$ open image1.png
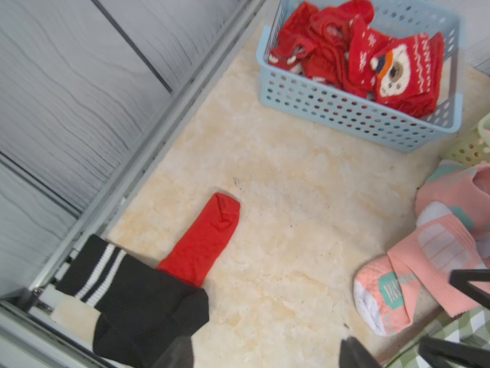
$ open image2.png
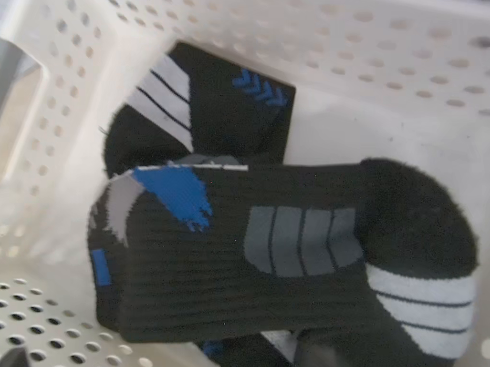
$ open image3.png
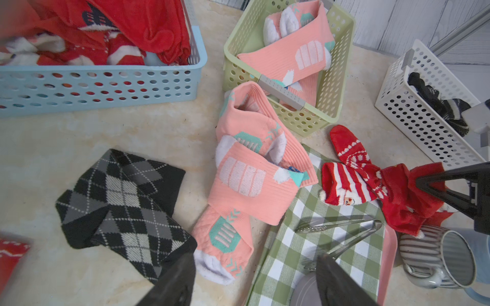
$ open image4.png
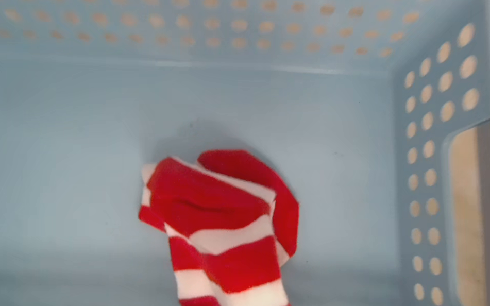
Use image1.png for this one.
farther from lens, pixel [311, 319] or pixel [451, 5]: Pixel [451, 5].
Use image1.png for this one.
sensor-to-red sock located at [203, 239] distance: 0.325 m.
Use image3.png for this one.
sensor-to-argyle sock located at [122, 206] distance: 0.216 m.
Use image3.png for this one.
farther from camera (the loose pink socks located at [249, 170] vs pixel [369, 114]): Pixel [369, 114].
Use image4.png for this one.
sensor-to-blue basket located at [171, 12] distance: 0.187 m.
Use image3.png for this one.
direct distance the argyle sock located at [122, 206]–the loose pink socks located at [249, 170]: 0.166 m.
